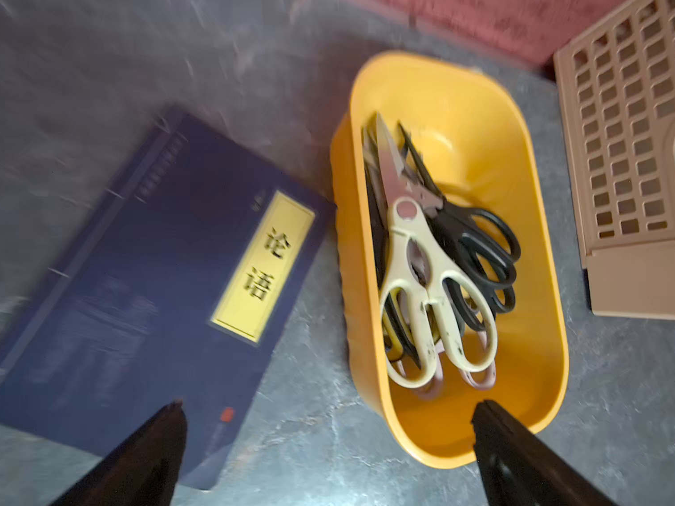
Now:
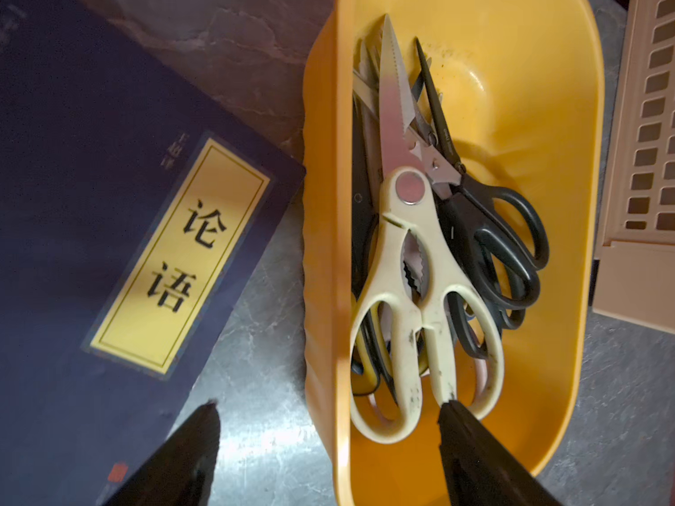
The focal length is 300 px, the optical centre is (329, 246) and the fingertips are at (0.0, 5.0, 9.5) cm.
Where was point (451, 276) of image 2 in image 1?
[445, 265]
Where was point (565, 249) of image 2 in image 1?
[532, 246]
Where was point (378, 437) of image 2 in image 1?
[408, 383]
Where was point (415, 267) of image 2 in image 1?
[419, 267]
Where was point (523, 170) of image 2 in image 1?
[490, 196]
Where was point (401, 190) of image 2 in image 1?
[400, 211]
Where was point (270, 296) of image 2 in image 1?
[319, 297]
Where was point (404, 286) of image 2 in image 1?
[412, 274]
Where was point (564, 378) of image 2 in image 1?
[556, 346]
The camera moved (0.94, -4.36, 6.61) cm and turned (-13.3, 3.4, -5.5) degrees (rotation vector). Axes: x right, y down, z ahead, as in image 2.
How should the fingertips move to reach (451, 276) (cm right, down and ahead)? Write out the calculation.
Match in image 1: (445, 265)
Lens distortion: small
Corrected for the turn = (445, 265) rotated by (13.3, -3.4, 5.5) degrees = (427, 205)
Disparity in y = 205 - 276 = -71 px
Pixels from centre = 205 - 246 = -41 px
Depth = (focal length * move down - pixels from centre * move ahead) / disparity = (300 * (-4.36) - (-41) * 6.61) / (-71) = (-1308 - (-271.01)) / (-71) = -1036.99 / (-71) = 14.6 cm
Right of the camera ~ 6.0 cm
Down from the camera ~ 1.3 cm
From the fingertips = (right, down, depth) - fingertips = (6.0, 1.3, 14.6) - (0.0, 5.0, 9.5) = (6.0, -3.7, 5.1) cm
Between the fingers? no
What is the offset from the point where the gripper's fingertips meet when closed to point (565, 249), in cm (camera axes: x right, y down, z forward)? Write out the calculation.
Match in image 1: (532, 246)
Lens distortion: small
Corrected for the turn = (532, 246) rotated by (13.3, -3.4, 5.5) degrees = (513, 195)
Disparity in y = 195 - 249 = -54 px
Pixels from centre = 195 - 246 = -51 px
Depth = (focal length * move down - pixels from centre * move ahead) / disparity = (300 * (-4.36) - (-51) * 6.61) / (-54) = (-1308 - (-337.11)) / (-54) = -970.89 / (-54) = 18.0 cm
Right of the camera ~ 14.3 cm
Down from the camera ~ 0.1 cm
From the fingertips = (right, down, depth) - fingertips = (14.3, 0.1, 18.0) - (0.0, 5.0, 9.5) = (14.3, -4.9, 8.5) cm
Between the fingers? no
